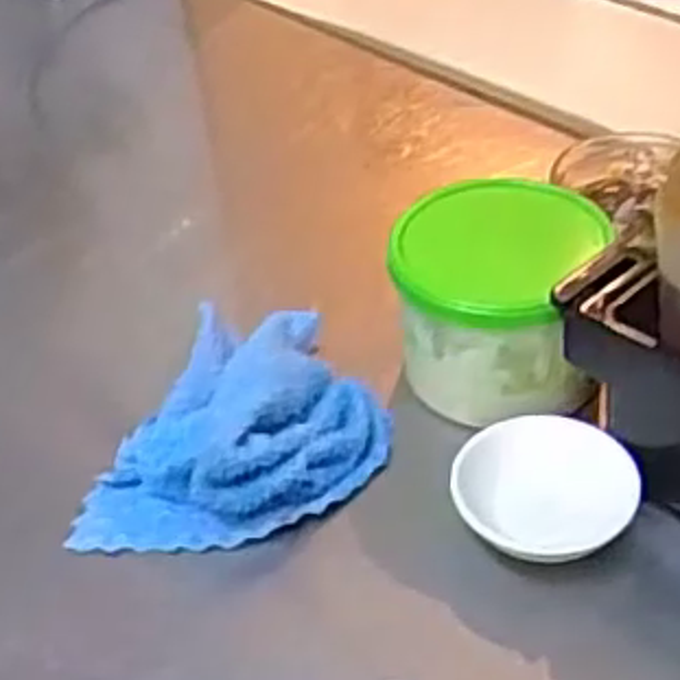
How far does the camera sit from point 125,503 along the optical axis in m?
0.542

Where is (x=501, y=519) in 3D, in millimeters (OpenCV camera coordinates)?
(65, 71, 504)

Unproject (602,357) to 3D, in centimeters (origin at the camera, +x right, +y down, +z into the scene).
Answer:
(11.0, 0.7, 52.1)

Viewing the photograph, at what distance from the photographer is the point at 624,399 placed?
1.739 ft

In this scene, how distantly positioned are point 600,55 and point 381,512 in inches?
19.24

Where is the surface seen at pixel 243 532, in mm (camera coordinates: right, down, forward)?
(-40, 80, 527)

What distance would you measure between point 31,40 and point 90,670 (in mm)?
765

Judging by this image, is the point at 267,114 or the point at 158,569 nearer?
the point at 158,569

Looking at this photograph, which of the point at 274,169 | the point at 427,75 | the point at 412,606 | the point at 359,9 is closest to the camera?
the point at 412,606

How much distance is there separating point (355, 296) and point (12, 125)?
0.380 metres

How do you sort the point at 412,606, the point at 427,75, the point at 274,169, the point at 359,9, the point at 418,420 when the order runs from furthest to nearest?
1. the point at 274,169
2. the point at 359,9
3. the point at 427,75
4. the point at 418,420
5. the point at 412,606

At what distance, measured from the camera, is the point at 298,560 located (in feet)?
1.714

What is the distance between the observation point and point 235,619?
50.1cm

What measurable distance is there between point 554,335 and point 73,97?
75.3 centimetres

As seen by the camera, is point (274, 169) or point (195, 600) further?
point (274, 169)

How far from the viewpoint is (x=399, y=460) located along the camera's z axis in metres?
0.559

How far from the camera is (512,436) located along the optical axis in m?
0.529

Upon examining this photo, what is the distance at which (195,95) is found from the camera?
1.085 m

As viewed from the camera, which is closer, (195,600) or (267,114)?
(195,600)

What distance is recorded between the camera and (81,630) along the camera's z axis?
19.52 inches

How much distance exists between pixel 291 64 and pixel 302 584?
56.0 cm

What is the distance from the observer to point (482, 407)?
0.556 meters

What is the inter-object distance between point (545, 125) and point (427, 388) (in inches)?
10.19
